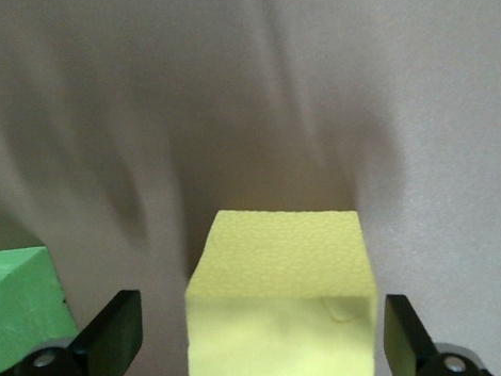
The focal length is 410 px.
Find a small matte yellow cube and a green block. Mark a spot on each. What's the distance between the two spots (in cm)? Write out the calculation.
Small matte yellow cube: at (280, 297), depth ≈ 12.0 cm
Green block: at (5, 308), depth ≈ 16.0 cm
Offset across the image ≈ 11.0 cm
Depth offset = 16.0 − 12.0 = 4.0 cm
Straight-line distance = √(offset across the image² + depth offset²) = √(11.0² + 4.0²) = 11.7 cm
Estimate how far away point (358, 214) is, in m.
0.18
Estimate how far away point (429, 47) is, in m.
0.15
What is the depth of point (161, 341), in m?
0.20
